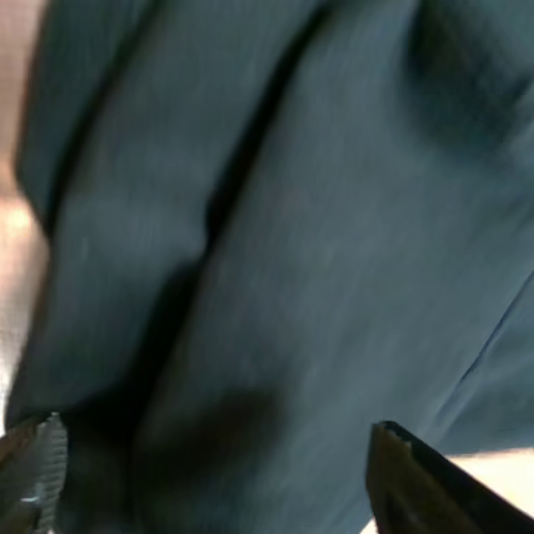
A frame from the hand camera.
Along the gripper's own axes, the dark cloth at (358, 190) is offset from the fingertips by 1.5 inches to the right, 1.3 inches up and 2.3 inches forward.
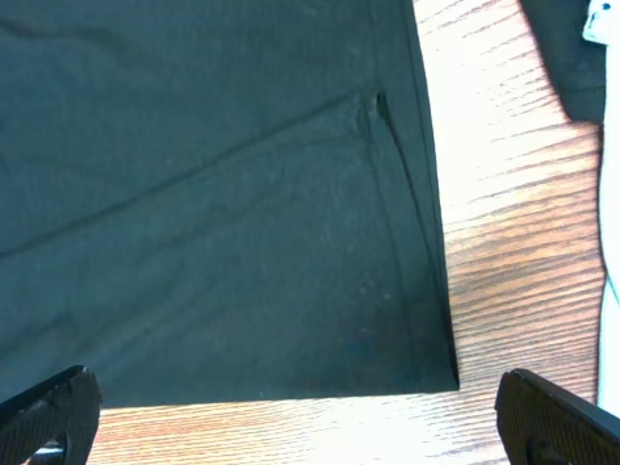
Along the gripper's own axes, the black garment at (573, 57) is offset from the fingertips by 5.3 inches to the right, 2.5 inches up and 6.0 inches forward.
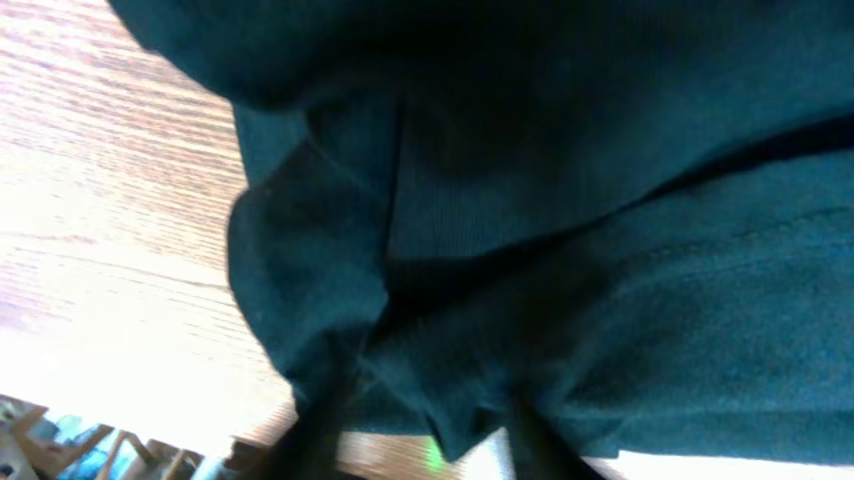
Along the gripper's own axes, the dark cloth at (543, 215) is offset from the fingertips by 1.1 inches to the right, 1.3 inches up and 1.0 inches forward.
